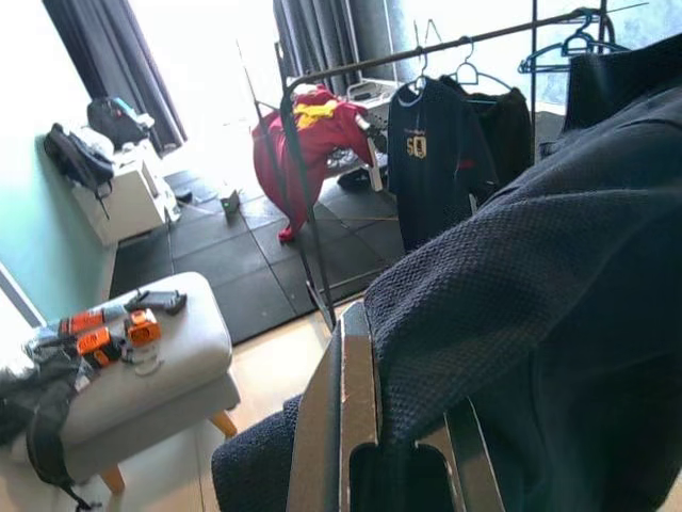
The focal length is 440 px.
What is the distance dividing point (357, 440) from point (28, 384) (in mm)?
1233

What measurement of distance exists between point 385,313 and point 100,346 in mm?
1192

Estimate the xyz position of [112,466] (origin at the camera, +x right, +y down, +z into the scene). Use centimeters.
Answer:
(-57.6, 52.5, 106.9)

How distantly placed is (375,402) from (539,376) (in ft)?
0.148

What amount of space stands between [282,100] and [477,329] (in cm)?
102.8

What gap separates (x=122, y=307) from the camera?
1302 mm

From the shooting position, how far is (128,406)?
1.022m

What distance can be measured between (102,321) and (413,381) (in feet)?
4.589

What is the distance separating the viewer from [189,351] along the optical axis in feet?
3.624

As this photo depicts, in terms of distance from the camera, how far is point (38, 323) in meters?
1.377

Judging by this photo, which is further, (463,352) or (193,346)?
(193,346)

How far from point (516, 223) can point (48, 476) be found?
1224 millimetres

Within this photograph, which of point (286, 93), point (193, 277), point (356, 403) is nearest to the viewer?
point (356, 403)

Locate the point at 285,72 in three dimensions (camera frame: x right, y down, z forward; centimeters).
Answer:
(-13.8, -42.0, 99.4)

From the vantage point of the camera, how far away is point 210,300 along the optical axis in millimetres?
1327

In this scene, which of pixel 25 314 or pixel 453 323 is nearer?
pixel 453 323

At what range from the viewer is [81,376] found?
1070 mm

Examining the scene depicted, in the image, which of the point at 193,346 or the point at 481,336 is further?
the point at 193,346

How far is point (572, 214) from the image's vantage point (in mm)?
79

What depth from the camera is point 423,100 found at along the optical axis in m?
1.179

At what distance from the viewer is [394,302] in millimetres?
83

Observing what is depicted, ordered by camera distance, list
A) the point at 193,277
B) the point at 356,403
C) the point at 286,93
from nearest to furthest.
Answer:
1. the point at 356,403
2. the point at 286,93
3. the point at 193,277

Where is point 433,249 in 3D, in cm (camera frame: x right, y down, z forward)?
(1.7, -0.1, 8.6)
